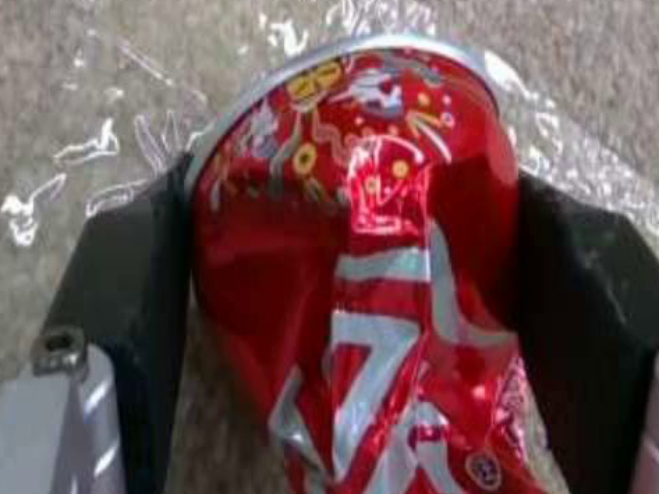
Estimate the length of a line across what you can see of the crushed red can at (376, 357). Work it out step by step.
Actual size ≈ 4.7 cm
Opposite edges: (238, 378), (514, 337)
Size in the image = √((514 − 238)² + (378 − 337)²) = 279 px
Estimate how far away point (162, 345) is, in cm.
10.2
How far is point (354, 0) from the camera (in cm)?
17.0
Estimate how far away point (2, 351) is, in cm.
13.1
